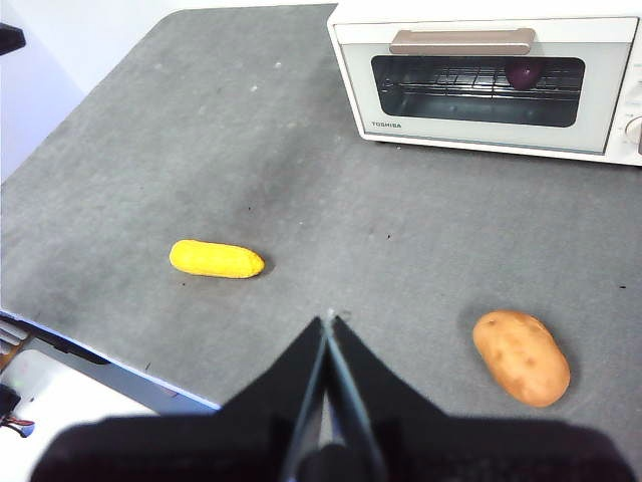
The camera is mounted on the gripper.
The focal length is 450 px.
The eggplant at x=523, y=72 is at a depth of 18 in.
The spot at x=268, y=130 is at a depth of 29 in.
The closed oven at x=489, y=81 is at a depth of 19 in.
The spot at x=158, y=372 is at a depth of 21 in.
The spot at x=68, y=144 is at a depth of 34 in.
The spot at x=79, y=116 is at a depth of 36 in.
